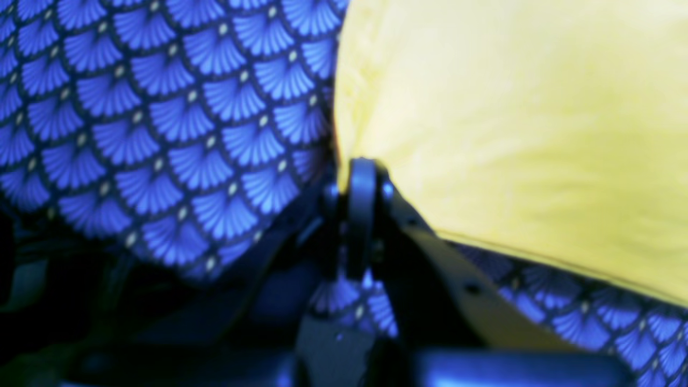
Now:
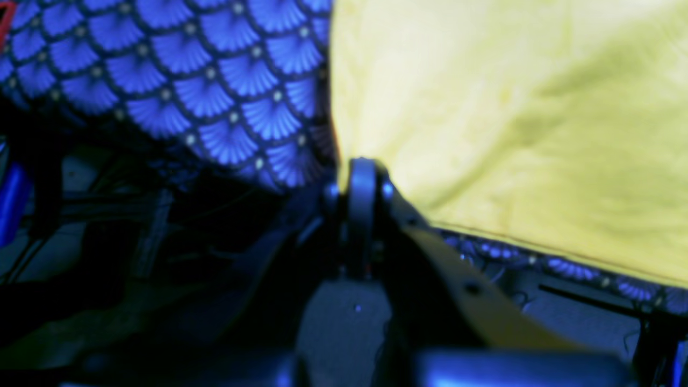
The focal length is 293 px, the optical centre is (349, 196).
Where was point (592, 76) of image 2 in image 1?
[565, 179]
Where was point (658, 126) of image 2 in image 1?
[631, 230]
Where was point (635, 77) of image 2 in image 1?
[608, 181]
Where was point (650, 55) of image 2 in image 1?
[624, 158]
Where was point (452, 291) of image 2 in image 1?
on the gripper
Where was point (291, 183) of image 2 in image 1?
hidden
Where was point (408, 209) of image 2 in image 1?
on the gripper
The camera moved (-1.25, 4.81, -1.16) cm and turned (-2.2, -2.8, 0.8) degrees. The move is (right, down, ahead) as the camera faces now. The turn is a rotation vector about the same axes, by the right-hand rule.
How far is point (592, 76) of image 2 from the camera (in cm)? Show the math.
In image 1: (565, 179)
Lens distortion: small
Without the rotation = (565, 179) rotated by (2.2, 2.8, -0.8) degrees = (588, 164)
Disparity in y = 164 − 76 = 88 px
Pixels from centre = 164 − 196 = -32 px
Depth = (focal length × move down − pixels from centre × move ahead) / disparity = (293 × 4.81 − (-32) × (-1.16)) / 88 = (1409.33 − 37.12) / 88 = 1372.21 / 88 = 15.6 cm
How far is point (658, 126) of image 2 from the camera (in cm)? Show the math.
In image 1: (631, 230)
Lens distortion: small
Without the rotation = (631, 230) rotated by (2.2, 2.8, -0.8) degrees = (659, 216)
Disparity in y = 216 − 126 = 90 px
Pixels from centre = 216 − 196 = 20 px
Depth = (focal length × move down − pixels from centre × move ahead) / disparity = (293 × 4.81 − 20 × (-1.16)) / 90 = (1409.33 − (-23.2)) / 90 = 1432.53 / 90 = 15.9 cm
